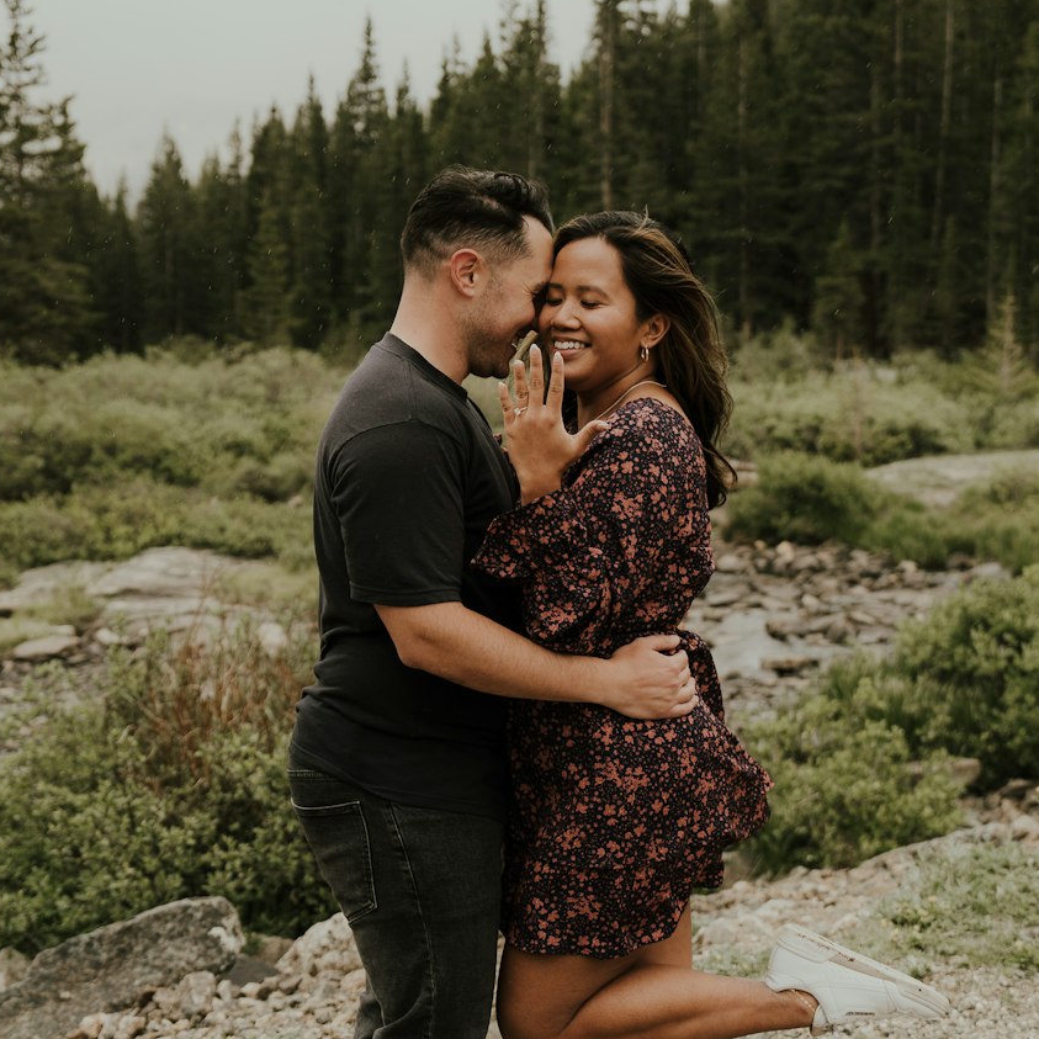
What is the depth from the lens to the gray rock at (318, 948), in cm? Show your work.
Edge pixels: (277, 970), (354, 938)
Physical size across the view ≈ 32.8 cm
Apparent size = sqrt((354 - 277)^2 + (970 - 938)^2) = 83 px
Focal length ≈ 1340 px
Depth = focal length * physical size / apparent size = 1340 * 32.8 / 83 = 529.5 cm
